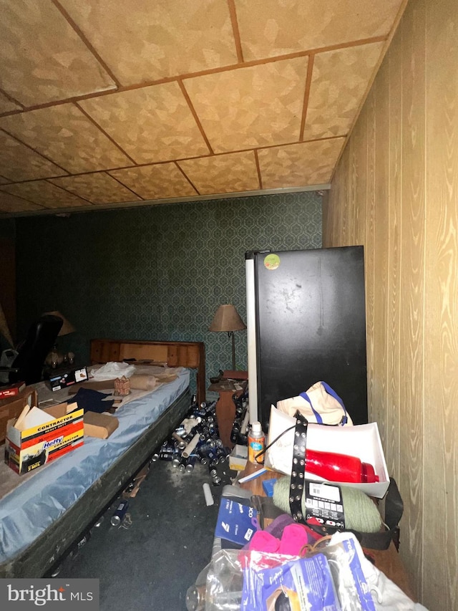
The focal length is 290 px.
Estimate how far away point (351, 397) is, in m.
1.113
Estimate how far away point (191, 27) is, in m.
0.967
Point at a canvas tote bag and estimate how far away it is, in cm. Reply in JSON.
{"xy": [318, 405], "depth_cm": 96.9}
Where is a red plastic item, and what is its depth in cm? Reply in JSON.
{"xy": [339, 468], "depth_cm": 79.1}
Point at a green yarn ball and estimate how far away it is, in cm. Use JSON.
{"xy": [351, 501], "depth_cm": 71.7}
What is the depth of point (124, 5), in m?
0.903
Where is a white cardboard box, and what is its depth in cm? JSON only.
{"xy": [330, 443], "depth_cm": 84.7}
